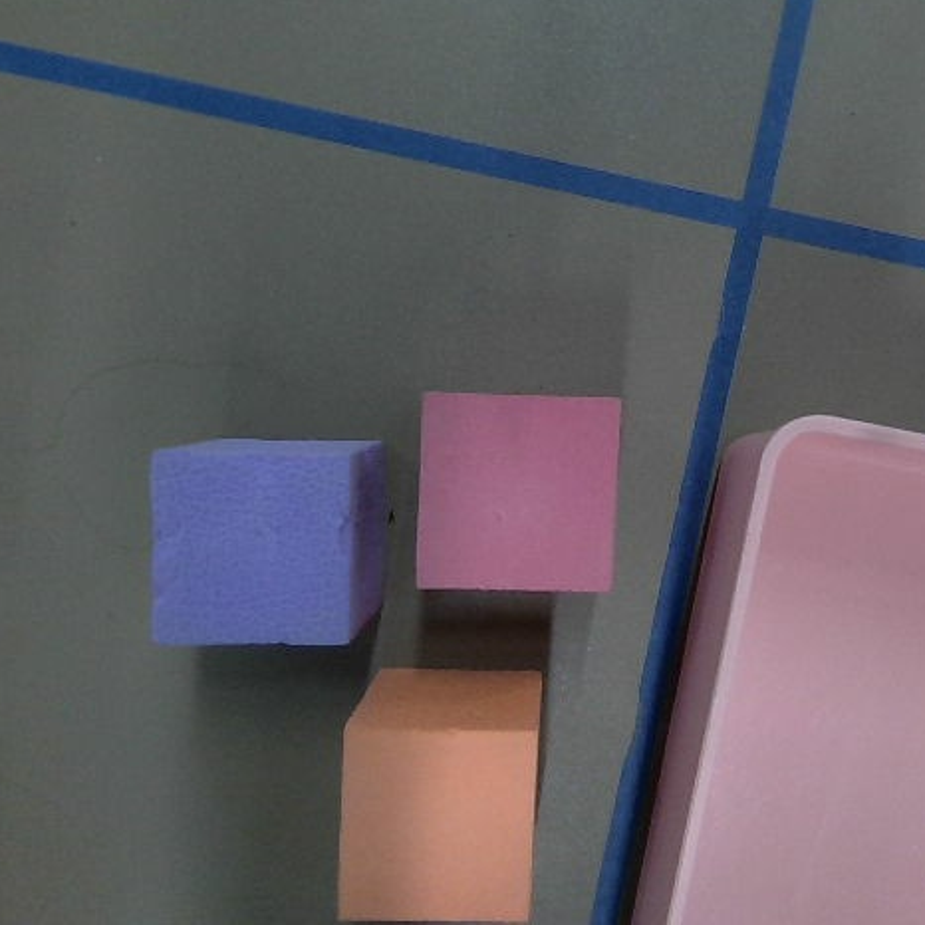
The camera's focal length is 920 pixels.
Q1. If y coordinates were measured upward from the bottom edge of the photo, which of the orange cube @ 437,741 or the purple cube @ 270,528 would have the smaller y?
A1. The orange cube.

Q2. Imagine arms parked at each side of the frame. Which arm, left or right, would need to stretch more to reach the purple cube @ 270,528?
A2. Right.

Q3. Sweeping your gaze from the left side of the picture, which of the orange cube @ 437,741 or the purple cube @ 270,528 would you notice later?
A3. The orange cube.

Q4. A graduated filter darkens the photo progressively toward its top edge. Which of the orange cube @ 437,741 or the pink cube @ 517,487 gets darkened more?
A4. The pink cube.

